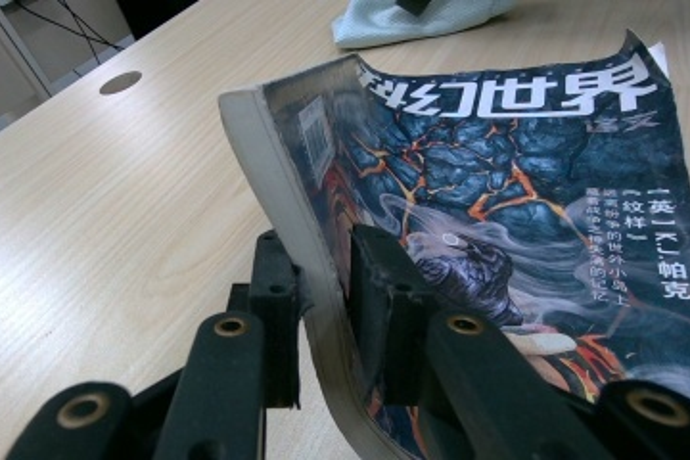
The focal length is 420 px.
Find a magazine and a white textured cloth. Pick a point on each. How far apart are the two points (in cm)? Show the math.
Magazine: pixel (514, 167), depth: about 22.1 cm
White textured cloth: pixel (374, 23), depth: about 36.3 cm
Gap across the image: about 15.4 cm
Depth gap = 36.3 - 22.1 = 14.2 cm
Straight-line distance = sqrt(gap across the image^2 + depth gap^2) = sqrt(15.4^2 + 14.2^2) = 20.9 cm
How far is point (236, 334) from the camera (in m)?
0.069
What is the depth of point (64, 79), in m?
1.243
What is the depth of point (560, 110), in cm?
24.2
